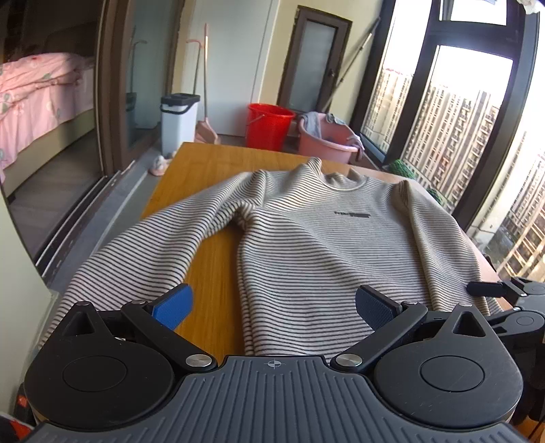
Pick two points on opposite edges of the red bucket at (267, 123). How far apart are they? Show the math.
Real size ≈ 29.6 cm
Opposite edges: (246, 124), (288, 129)
Apparent size = √((288 - 246)² + (129 - 124)²) = 42 px
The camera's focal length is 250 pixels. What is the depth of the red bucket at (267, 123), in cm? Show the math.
Distance = focal length × real size / apparent size = 250 × 29.6 / 42 = 176.2 cm
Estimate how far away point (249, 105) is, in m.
1.69
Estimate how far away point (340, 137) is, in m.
1.72
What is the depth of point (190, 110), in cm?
135.6
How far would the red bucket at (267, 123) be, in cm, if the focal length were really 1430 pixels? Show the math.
Distance = focal length × real size / apparent size = 1430 × 29.6 / 42 = 1007.8 cm
